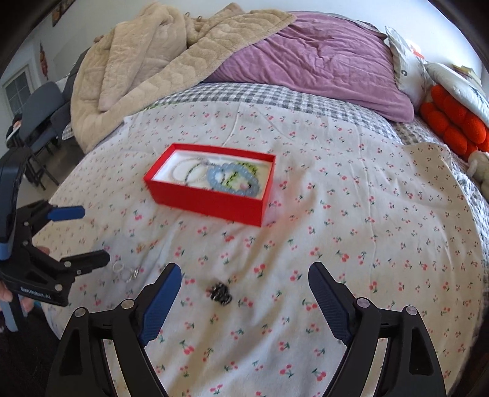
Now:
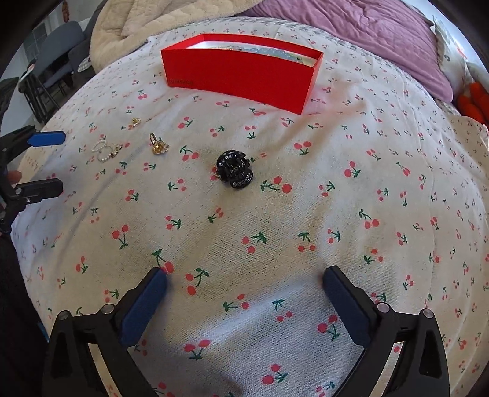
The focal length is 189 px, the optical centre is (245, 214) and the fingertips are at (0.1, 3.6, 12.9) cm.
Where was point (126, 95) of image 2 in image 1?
[124, 212]
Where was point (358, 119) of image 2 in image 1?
[305, 221]
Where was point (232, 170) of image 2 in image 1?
[218, 294]
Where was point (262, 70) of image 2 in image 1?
[226, 203]
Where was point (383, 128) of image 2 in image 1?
[331, 215]
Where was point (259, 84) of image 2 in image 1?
[226, 211]
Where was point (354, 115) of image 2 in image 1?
[303, 217]
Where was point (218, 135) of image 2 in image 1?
[204, 263]
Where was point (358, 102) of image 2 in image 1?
[309, 194]
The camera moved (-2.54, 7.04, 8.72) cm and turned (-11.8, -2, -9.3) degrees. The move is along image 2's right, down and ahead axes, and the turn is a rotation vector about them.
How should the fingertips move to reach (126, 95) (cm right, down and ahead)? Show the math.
Match in image 1: (124, 212)
Lens distortion: too large to triangulate
Estimated depth ≈ 18.0 cm
Right of the camera ≈ -16.1 cm
Down from the camera ≈ -16.2 cm
Offset = (right, down, depth) − fingertips = (-16.1, -16.2, 18.0) − (0.1, 3.6, 12.9) = (-16.2, -19.8, 5.1) cm
Is that point where the fingertips would close? no
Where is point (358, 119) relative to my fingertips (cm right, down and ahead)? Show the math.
Match in image 1: (305, 221)
Lens distortion: too large to triangulate
Estimated depth ≈ 14.7 cm
Right of the camera ≈ 11.3 cm
Down from the camera ≈ -9.6 cm
Offset = (right, down, depth) − fingertips = (11.3, -9.6, 14.7) − (0.1, 3.6, 12.9) = (11.2, -13.2, 1.8) cm
Is that point where the fingertips would close? no
